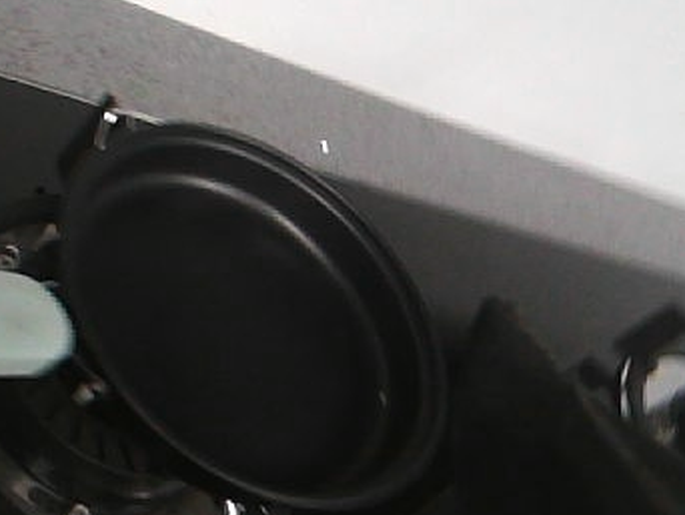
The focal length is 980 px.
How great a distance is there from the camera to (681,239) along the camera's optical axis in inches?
34.38

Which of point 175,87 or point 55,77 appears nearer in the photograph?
point 55,77

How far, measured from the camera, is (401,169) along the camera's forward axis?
2.173 ft

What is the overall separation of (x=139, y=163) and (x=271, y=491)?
0.454ft

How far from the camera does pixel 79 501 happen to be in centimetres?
34.9

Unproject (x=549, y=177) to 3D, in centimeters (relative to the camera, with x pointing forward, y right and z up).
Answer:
(79.4, 16.2, 6.4)

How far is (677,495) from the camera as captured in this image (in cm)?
8.6

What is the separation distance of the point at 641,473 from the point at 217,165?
0.331 metres

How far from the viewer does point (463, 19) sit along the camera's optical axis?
0.649 metres

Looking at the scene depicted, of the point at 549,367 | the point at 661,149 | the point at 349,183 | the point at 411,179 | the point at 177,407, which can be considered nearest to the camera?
the point at 549,367

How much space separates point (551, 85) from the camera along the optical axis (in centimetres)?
72.6

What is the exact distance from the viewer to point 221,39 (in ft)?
2.022

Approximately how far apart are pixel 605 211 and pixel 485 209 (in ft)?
0.525

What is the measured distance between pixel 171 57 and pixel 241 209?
0.200 m

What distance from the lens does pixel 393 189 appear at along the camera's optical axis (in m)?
0.642

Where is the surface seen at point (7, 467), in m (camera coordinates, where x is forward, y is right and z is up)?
(0.339, -0.117, -0.073)

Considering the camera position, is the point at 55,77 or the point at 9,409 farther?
the point at 55,77

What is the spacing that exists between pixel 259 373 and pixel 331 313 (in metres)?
0.051

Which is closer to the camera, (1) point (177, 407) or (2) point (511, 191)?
(1) point (177, 407)

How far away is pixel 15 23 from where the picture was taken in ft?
1.641

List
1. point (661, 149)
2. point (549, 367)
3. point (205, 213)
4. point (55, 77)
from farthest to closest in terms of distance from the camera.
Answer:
point (661, 149), point (55, 77), point (205, 213), point (549, 367)

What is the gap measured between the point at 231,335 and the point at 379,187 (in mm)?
282

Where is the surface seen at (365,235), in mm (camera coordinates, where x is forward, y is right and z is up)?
(422, 10, 9)
